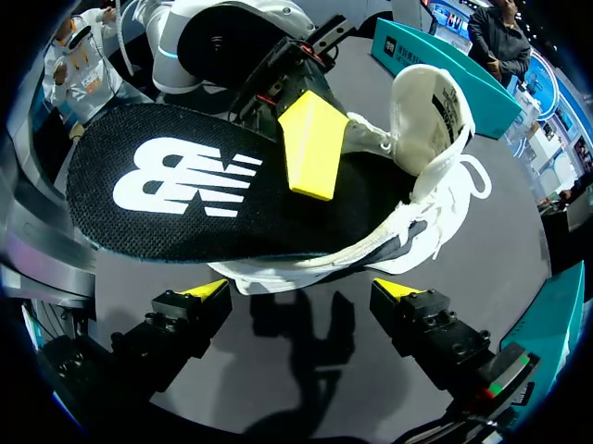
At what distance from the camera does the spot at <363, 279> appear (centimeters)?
18.3 centimeters.
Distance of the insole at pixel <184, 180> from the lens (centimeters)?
5.0 centimeters.
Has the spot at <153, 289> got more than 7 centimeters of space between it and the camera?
Yes.
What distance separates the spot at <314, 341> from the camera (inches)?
6.2 inches.
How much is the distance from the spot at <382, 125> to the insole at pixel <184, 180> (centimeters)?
31.4 centimeters.
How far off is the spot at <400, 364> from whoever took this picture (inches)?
5.5 inches.
